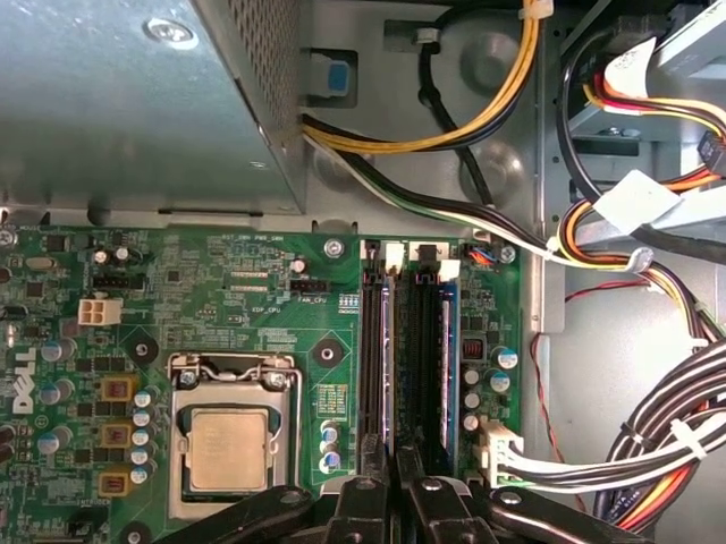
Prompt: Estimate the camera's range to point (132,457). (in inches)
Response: Roughly 6.8 in.

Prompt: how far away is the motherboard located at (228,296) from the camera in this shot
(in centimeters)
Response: 18.4 cm or so.

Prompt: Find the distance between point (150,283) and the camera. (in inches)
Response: 7.2 in.

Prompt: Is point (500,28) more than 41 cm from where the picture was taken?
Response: no

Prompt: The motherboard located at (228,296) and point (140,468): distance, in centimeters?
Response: 7.5 cm

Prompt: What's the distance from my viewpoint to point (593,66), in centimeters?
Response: 15.1 cm, roughly.

